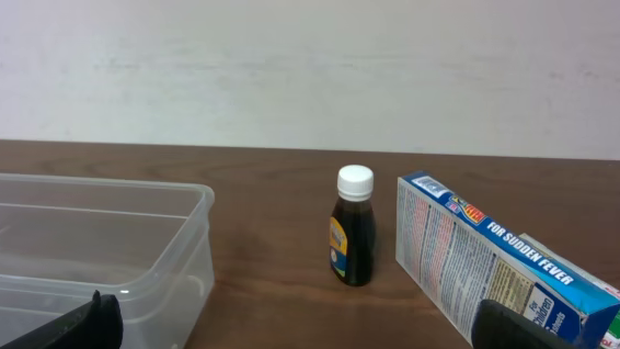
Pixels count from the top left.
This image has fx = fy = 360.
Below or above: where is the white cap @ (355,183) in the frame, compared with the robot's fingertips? above
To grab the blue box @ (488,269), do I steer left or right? right
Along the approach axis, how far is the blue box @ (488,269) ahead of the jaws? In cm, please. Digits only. 12.3
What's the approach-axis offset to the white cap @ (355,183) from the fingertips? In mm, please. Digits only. 197
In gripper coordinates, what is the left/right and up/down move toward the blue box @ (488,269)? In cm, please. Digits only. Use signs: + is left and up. (-12.7, -7.1)
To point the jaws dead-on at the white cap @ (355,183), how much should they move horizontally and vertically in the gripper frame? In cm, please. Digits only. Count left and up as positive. (-4.6, -4.0)
